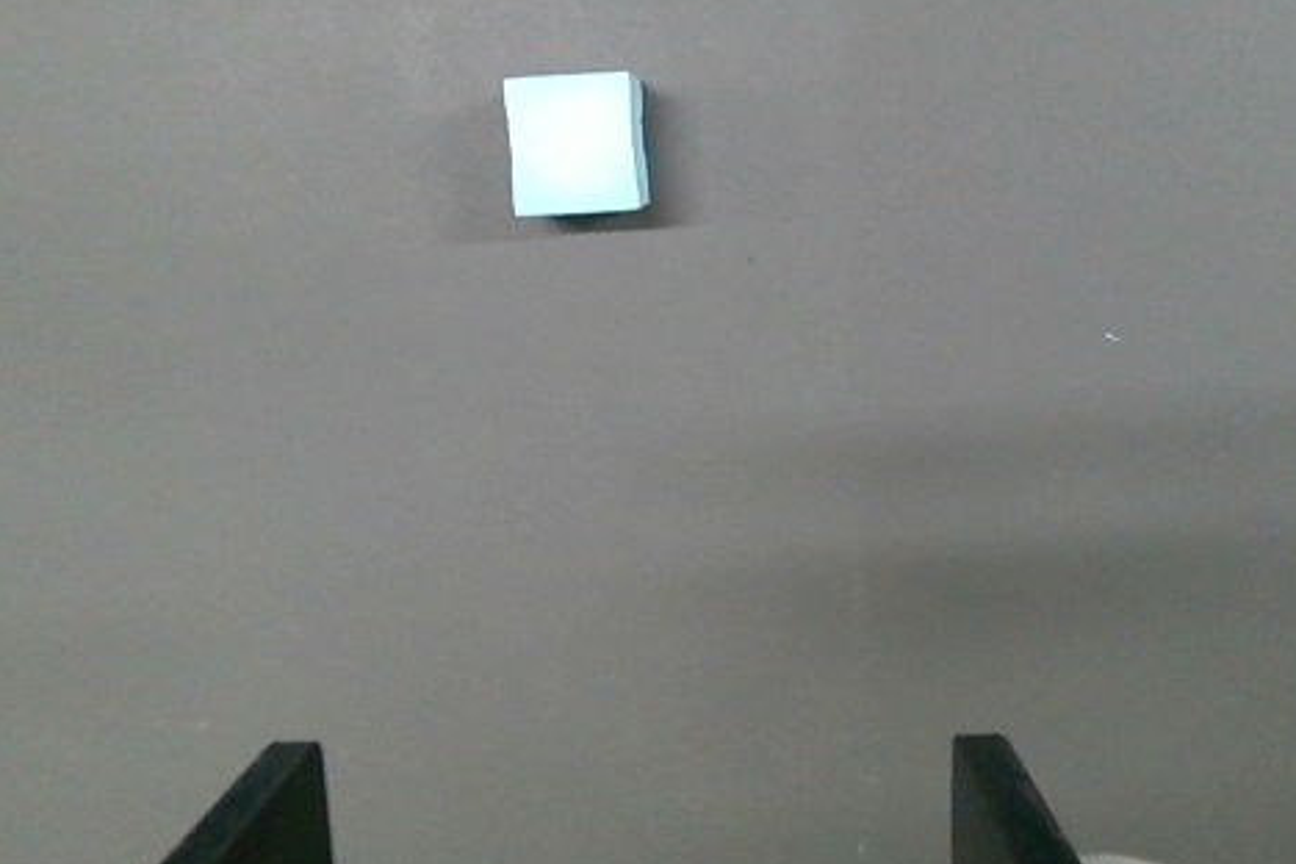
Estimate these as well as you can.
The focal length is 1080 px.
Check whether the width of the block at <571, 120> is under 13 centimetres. yes
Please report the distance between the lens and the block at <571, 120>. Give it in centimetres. 48.7
